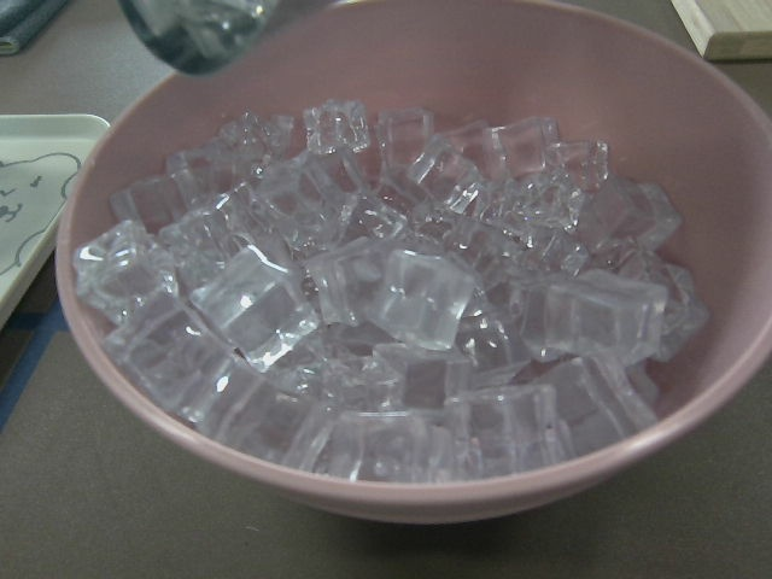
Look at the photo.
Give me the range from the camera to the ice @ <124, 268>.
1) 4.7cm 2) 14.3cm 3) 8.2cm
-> 2)
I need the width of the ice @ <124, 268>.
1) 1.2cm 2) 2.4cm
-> 2)
